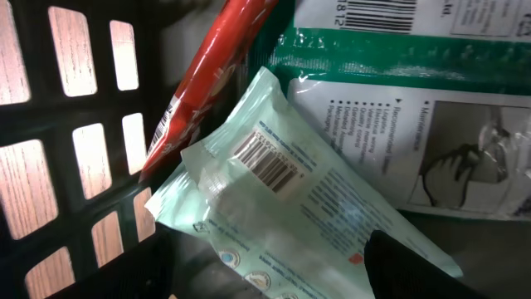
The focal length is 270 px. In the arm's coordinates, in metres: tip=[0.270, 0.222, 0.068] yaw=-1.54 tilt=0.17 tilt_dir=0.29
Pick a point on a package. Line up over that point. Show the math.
Package: at (264, 193)
Going straight down, the gripper lands at: (268, 204)
Error right in the picture ≈ -0.002 m
Error up in the picture ≈ 0.004 m
Picture right, in the arm's axes = (cos(yaw), sin(yaw)) = (cos(-1.54), sin(-1.54)) = (0.031, -1.000)
Picture up, in the arm's axes = (-sin(yaw), cos(yaw)) = (1.000, 0.031)
Move = error right × picture right + error up × picture up = -0.002 × (0.031, -1.000) + 0.004 × (1.000, 0.031) = (0.004, 0.002) m
New position = tip + move = (0.270, 0.222) + (0.004, 0.002) = (0.274, 0.224) m
Length of the move = √(0.004² + 0.002²) = 0.004 m
Already lined up (within 0.02 m)? 0.004 < 0.02, so yes
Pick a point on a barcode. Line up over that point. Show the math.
Barcode: at (377, 16)
Going straight down, the gripper lands at: (268, 204)
Error right in the picture ≈ 0.043 m
Error up in the picture ≈ 0.081 m
Picture right, in the arm's axes = (cos(yaw), sin(yaw)) = (cos(-1.54), sin(-1.54)) = (0.031, -1.000)
Picture up, in the arm's axes = (-sin(yaw), cos(yaw)) = (1.000, 0.031)
Move = error right × picture right + error up × picture up = 0.043 × (0.031, -1.000) + 0.081 × (1.000, 0.031) = (0.082, -0.040) m
New position = tip + move = (0.270, 0.222) + (0.082, -0.040) = (0.352, 0.182) m
Length of the move = √(0.082² + (-0.040)²) = 0.091 m
Already lined up (within 0.02 m)? 0.091 ≥ 0.02, so no
